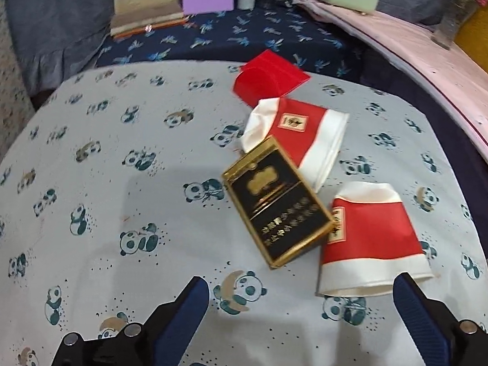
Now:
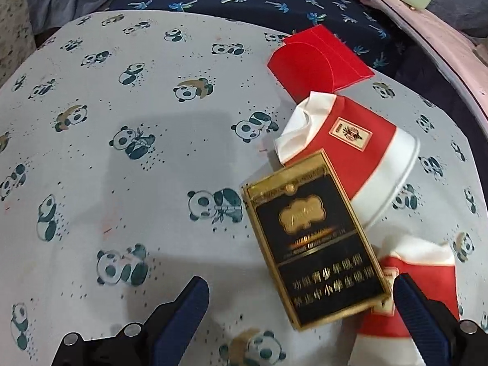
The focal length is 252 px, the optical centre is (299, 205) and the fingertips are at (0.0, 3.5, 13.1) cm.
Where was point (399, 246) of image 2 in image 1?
[342, 190]
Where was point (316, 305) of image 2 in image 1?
[281, 241]
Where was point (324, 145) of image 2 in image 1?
[275, 134]
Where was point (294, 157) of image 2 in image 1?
[255, 147]
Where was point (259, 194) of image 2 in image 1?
[232, 175]
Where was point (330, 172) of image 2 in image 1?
[278, 149]
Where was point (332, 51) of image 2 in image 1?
[276, 68]
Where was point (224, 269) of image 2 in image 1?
[213, 232]
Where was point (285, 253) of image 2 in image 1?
[254, 209]
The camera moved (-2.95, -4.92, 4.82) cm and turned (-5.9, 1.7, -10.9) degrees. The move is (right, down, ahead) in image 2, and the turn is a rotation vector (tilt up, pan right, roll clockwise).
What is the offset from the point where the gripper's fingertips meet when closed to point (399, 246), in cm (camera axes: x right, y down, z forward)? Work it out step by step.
In image 1: (342, 190)
Lens distortion: small
Corrected for the turn = (342, 190) rotated by (5.9, -1.7, 10.9) degrees = (339, 172)
Shift in y = 172 − 246 = -74 px
Pixels from centre = 172 − 205 = -33 px
Depth = (focal length × move down − pixels from centre × move ahead) ÷ shift = (252 × (-4.92) − (-33) × 4.82) ÷ (-74) = (-1239.84 − (-159.06)) ÷ (-74) = -1080.78 ÷ (-74) = 14.6 cm
Right of the camera ≈ 6.3 cm
Down from the camera ≈ 2.5 cm
Offset = (right, down, depth) − fingertips = (6.3, 2.5, 14.6) − (0.0, 3.5, 13.1) = (6.3, -1.0, 1.5) cm
Between the fingers? no
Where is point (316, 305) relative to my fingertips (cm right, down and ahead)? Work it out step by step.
In image 1: (281, 241)
Lens distortion: small
Corrected for the turn = (281, 241) rotated by (5.9, -1.7, 10.9) degrees = (270, 210)
Shift in y = 210 − 305 = -95 px
Pixels from centre = 210 − 205 = 5 px
Depth = (focal length × move down − pixels from centre × move ahead) ÷ shift = (252 × (-4.92) − 5 × 4.82) ÷ (-95) = (-1239.84 − 24.1) ÷ (-95) = -1263.94 ÷ (-95) = 13.3 cm
Right of the camera ≈ 1.0 cm
Down from the camera ≈ 5.6 cm
Offset = (right, down, depth) − fingertips = (1.0, 5.6, 13.3) − (0.0, 3.5, 13.1) = (1.0, 2.1, 0.2) cm
Between the fingers? no
